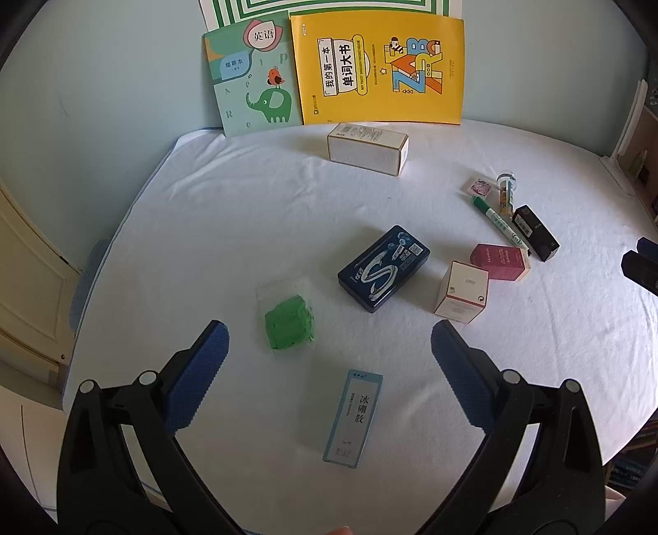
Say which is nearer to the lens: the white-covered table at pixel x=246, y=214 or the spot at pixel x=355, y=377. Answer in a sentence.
The nearer one is the spot at pixel x=355, y=377.

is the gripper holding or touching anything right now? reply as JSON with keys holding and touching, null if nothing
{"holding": null, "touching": null}

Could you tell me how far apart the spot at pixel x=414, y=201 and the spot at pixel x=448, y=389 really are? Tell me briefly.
Looks like 23.9 cm.

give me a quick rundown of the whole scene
A table covered with a white cloth holds several small boxes, a green marker, a dark blue package with a big S on it, and something green in a clear wrapper. Two children's-style books, one yellow and one teal, stand at the back against a pale wall. Two black gripper arms with dark blue pads reach in from the bottom.

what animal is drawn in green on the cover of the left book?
A green elephant is drawn on the cover.

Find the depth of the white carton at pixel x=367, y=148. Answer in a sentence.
It's 33.7 cm away.

